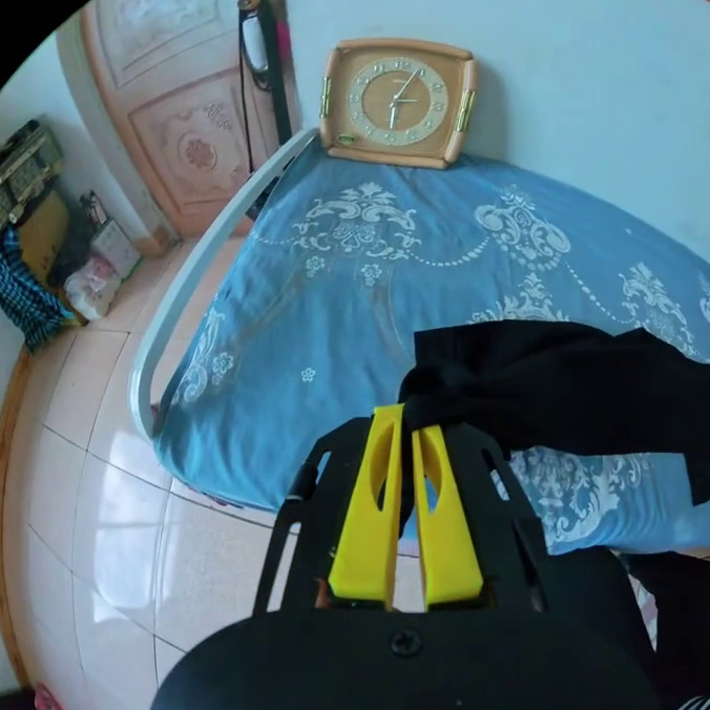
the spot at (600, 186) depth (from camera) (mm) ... 735
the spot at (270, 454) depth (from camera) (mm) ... 455
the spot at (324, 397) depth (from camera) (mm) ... 492
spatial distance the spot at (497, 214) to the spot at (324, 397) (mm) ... 650
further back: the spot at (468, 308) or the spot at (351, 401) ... spot at (468, 308)
